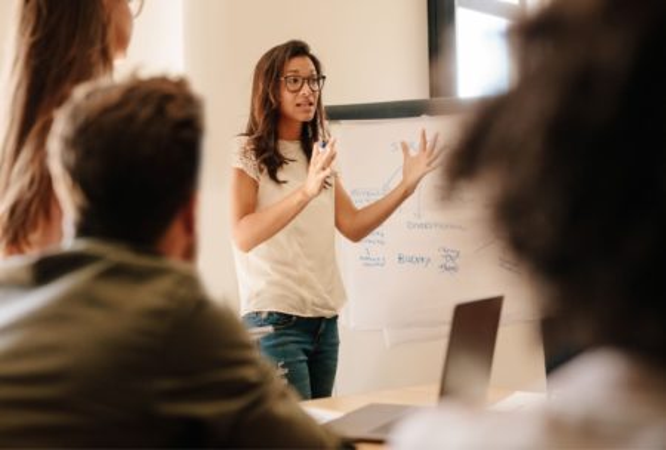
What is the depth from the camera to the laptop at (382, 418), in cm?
175.0
